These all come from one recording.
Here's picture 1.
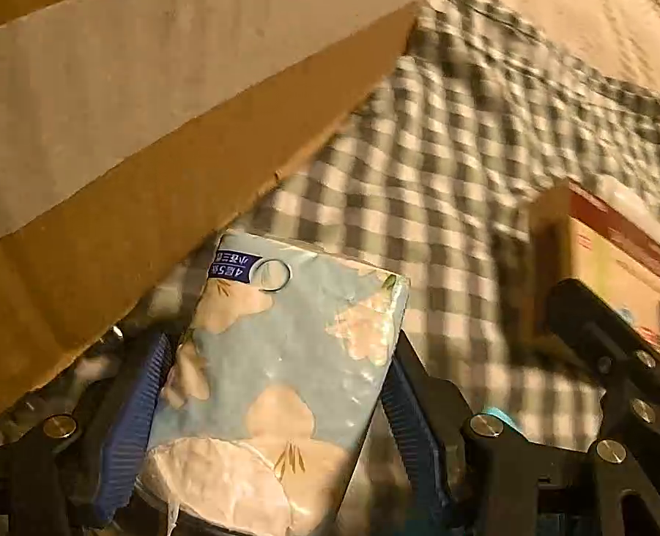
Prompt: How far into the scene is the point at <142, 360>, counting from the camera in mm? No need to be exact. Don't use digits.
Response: ninety-three millimetres

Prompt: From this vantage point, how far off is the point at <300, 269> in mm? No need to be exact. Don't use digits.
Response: one hundred six millimetres

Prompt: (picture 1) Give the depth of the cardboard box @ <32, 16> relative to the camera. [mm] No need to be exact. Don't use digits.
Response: thirty-one millimetres

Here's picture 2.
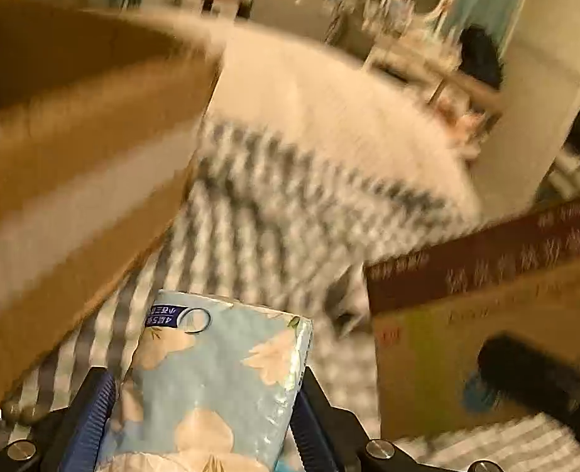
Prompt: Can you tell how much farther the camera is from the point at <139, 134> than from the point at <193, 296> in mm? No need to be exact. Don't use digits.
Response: thirty-four millimetres

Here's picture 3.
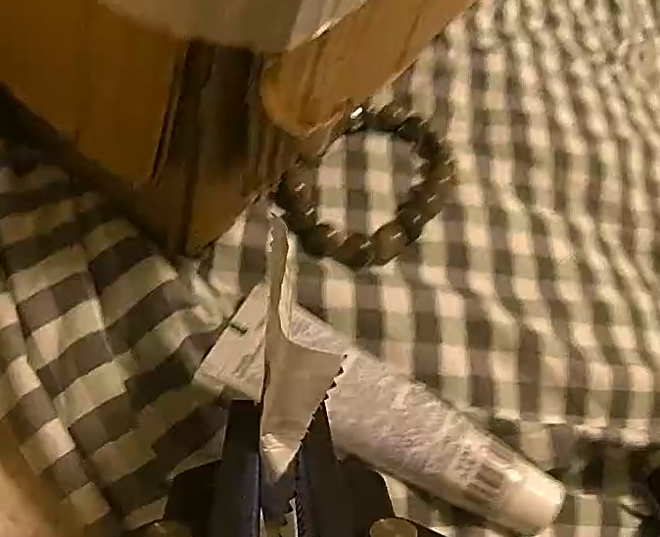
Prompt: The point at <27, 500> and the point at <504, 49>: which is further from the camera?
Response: the point at <504, 49>

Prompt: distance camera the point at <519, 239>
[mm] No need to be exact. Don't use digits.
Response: two hundred thirty-one millimetres

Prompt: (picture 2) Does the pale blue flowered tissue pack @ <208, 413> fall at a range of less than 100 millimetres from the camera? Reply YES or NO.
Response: YES

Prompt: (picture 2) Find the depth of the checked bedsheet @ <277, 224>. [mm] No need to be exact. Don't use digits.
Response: three hundred eighteen millimetres

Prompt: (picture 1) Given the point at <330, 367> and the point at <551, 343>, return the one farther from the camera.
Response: the point at <551, 343>

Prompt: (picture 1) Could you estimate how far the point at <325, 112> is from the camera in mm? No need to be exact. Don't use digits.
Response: one hundred thirty-four millimetres

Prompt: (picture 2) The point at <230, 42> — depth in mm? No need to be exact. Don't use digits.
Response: four hundred seventy-three millimetres

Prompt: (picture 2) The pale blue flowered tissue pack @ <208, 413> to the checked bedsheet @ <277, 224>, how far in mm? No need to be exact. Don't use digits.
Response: two hundred thirty-nine millimetres

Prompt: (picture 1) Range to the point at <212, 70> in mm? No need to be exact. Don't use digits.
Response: sixty-six millimetres

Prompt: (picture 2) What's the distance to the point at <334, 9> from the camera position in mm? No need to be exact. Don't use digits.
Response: one thousand seven hundred sixteen millimetres

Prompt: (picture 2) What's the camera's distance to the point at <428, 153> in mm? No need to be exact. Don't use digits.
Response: four hundred seventy-five millimetres

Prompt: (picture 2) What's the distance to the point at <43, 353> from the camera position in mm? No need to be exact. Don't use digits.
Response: one hundred thirty-four millimetres

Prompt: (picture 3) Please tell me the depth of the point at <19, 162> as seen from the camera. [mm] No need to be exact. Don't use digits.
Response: one hundred seventy-one millimetres

